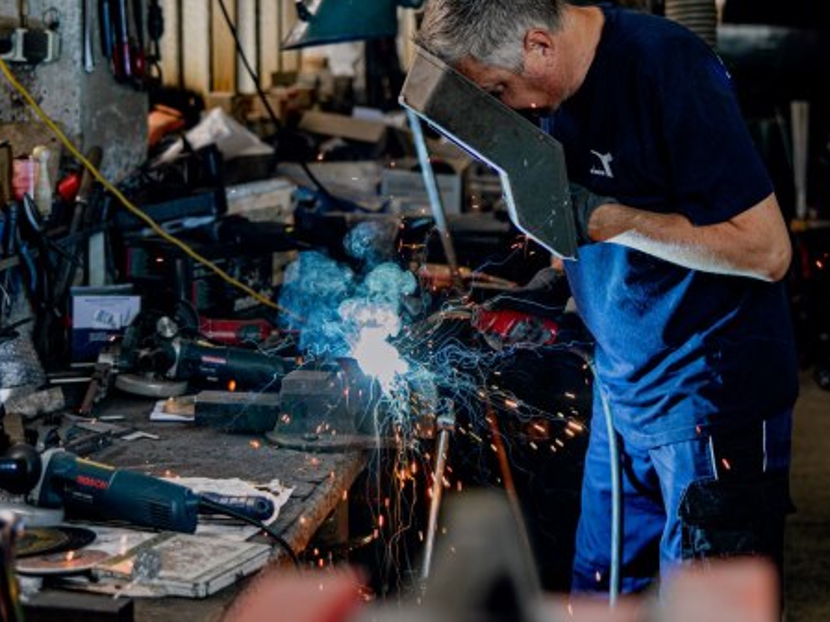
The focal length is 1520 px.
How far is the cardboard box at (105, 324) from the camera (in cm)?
351.2
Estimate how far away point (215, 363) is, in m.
3.230
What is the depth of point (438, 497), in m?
2.893
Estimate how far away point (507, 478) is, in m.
3.392
